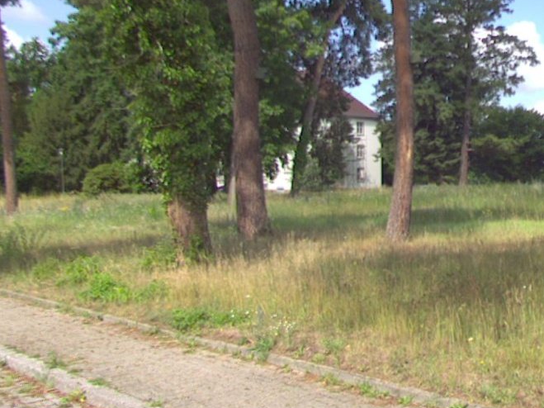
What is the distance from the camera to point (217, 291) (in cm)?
967

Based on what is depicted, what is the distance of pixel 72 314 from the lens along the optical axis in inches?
413

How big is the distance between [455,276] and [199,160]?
4.53m

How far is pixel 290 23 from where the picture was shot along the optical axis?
47.0 metres

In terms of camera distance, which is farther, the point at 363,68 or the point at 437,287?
the point at 363,68

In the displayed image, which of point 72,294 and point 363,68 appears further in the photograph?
point 363,68

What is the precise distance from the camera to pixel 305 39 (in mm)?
49939

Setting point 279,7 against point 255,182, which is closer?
point 255,182

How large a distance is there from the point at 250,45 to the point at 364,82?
42.1 metres

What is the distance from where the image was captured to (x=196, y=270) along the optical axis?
11.9 meters

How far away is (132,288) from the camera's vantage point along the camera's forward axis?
1062 centimetres

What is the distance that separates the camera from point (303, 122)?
2260 inches

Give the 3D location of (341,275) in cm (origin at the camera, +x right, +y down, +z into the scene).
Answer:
(88, 87, 1034)

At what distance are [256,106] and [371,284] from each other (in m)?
10.2

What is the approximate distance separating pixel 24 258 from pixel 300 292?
8.55m

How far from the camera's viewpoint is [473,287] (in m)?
8.83

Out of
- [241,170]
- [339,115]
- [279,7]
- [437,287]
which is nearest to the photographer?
[437,287]

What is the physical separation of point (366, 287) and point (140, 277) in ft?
13.4

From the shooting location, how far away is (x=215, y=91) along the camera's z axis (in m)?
12.5

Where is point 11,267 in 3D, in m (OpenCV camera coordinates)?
(-4.28, 1.02, 15.39)

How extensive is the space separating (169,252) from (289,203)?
27.9m

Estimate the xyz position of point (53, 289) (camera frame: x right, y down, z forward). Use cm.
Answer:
(-286, 112, 1215)

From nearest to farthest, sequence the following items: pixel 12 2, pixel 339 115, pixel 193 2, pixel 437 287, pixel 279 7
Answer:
pixel 437 287 → pixel 193 2 → pixel 12 2 → pixel 279 7 → pixel 339 115
